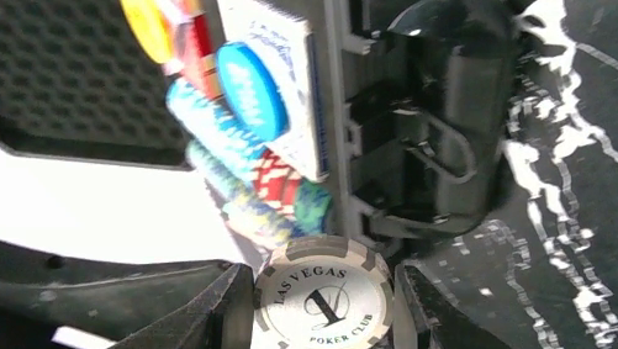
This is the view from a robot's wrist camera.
- the blue disc near (252, 90) range from camera: 257 millimeters
- the yellow disc near (147, 20) range from camera: 332 millimeters
- the card deck near (283, 59) range from camera: 247 millimeters
- the surface at (396, 10) range from camera: 201 millimeters
- the surface at (191, 144) range from camera: 442 millimeters
- the surface at (305, 340) range from camera: 152 millimeters
- range to the surface at (399, 142): 263 millimeters
- extra depth of the surface at (95, 75) over the surface at (338, 241): 329 millimeters
